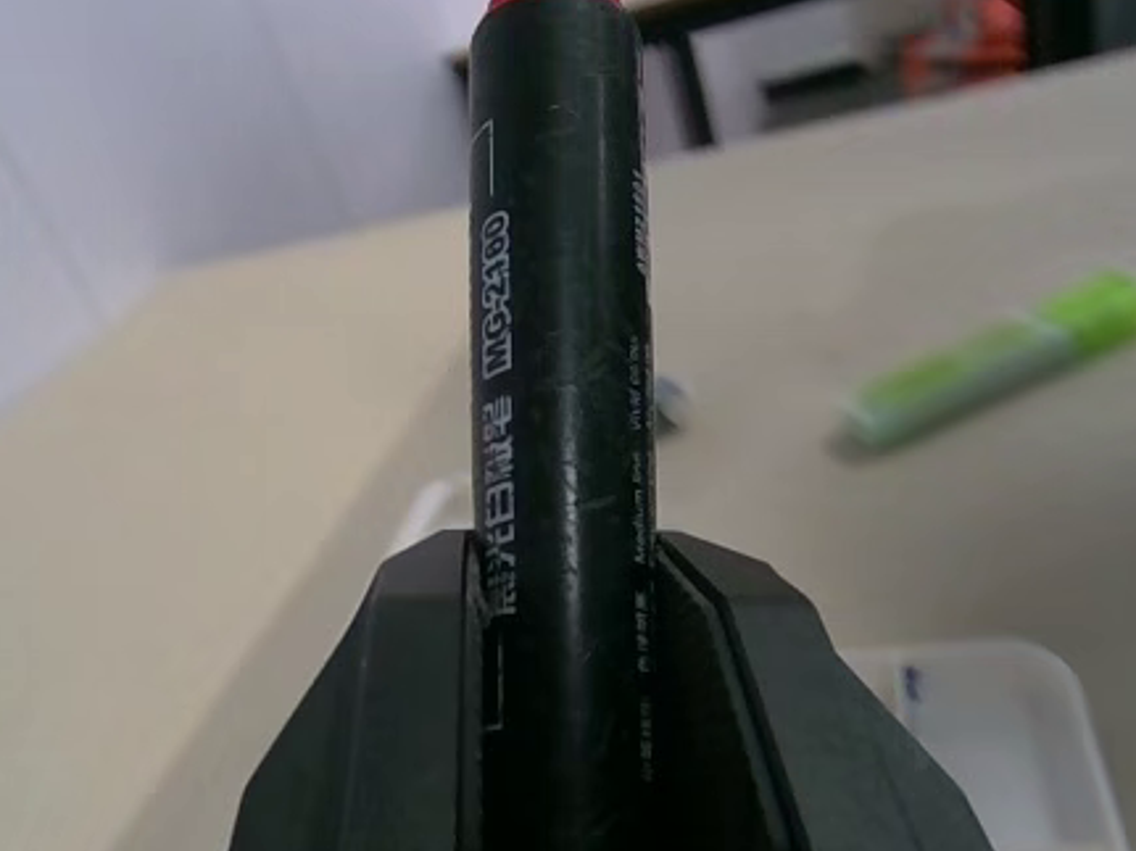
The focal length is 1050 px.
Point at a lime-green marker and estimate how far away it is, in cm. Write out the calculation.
Pixel: (1105, 312)
Endpoints: (985, 330), (1014, 392)
Apparent span = sqrt((1014 - 985)^2 + (392 - 330)^2) = 68 px
Real span: about 2.5 cm
Depth = focal length * real span / apparent span = 1050 * 2.5 / 68 = 38.6 cm
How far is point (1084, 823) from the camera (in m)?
0.215
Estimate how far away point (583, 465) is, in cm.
9.2
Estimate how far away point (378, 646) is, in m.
0.074
